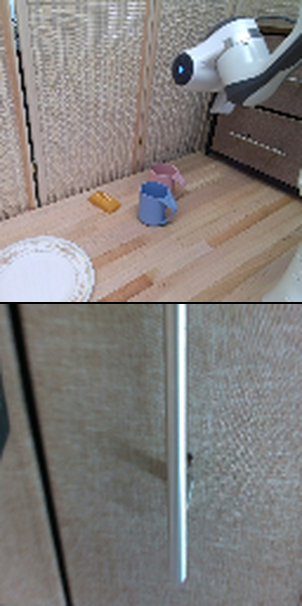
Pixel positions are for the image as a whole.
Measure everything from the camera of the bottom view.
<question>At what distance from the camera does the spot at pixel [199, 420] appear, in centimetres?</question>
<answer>18.2 centimetres from the camera.</answer>
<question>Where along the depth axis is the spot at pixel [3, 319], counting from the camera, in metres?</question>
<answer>The depth is 0.176 metres.</answer>
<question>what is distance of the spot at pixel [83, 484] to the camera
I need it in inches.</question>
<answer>Somewhere near 8.4 inches.</answer>
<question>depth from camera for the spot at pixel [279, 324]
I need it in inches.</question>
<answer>It's about 6.2 inches away.</answer>
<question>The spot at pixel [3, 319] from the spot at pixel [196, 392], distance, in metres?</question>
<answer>That's roughly 0.121 metres.</answer>
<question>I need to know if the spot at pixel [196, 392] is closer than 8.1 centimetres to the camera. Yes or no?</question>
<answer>no</answer>
